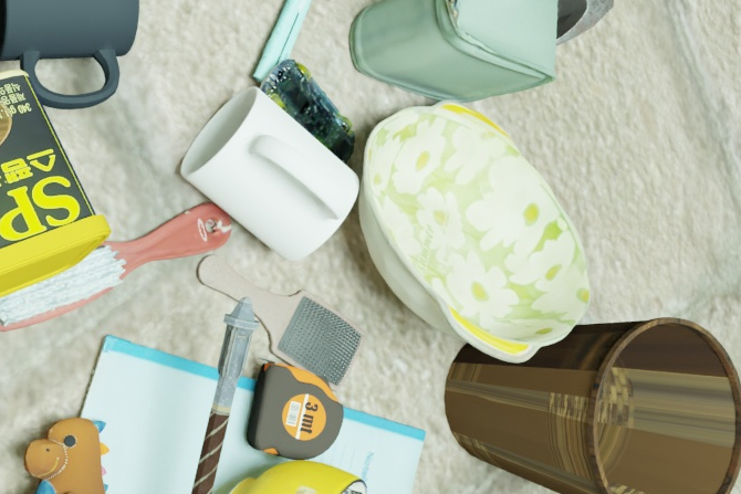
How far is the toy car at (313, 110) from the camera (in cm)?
69.7
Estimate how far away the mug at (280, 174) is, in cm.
63.9
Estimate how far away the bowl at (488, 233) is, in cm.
70.0
